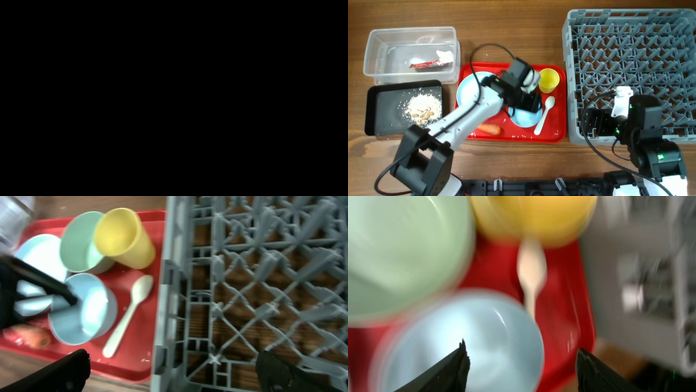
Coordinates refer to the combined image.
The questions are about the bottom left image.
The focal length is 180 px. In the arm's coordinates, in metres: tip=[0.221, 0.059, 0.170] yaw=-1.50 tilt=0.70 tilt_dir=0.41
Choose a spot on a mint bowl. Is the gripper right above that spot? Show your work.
Mint bowl: pixel (81, 242)
Going straight down, the gripper lands at: (204, 343)
Gap right in the image ≈ -0.239 m
Gap up in the image ≈ 0.192 m
Image right, in the arm's axes = (cos(yaw), sin(yaw)) = (cos(-1.50), sin(-1.50)) = (0.071, -0.997)
Image up, in the arm's axes = (-sin(yaw), cos(yaw)) = (0.997, 0.071)
Move = gap right · image right + gap up · image up = -0.239 · (0.071, -0.997) + 0.192 · (0.997, 0.071) = (0.174, 0.252) m
New position = tip + move = (0.221, 0.059) + (0.174, 0.252) = (0.395, 0.311) m
Distance to move = √(0.174² + 0.252²) = 0.306 m
Lined up (within 0.02 m)? 0.306 ≥ 0.02, so no
